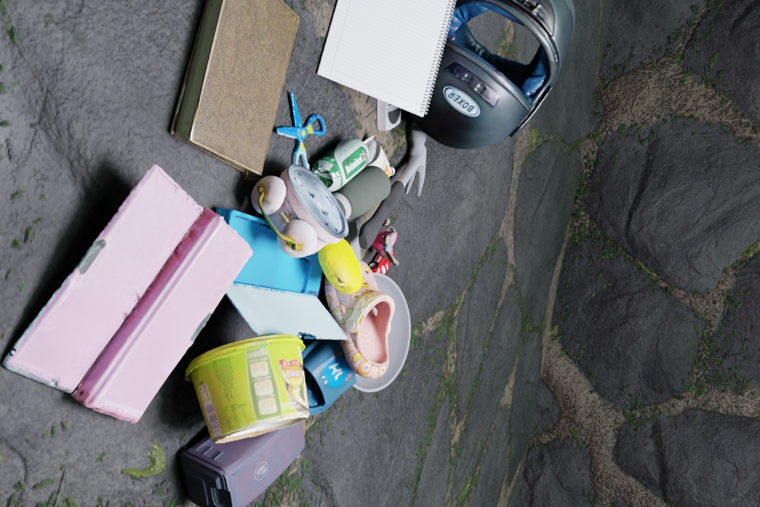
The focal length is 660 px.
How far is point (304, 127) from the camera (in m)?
0.91
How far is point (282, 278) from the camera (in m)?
0.84
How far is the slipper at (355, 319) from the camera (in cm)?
98.7
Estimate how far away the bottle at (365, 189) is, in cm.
102.3
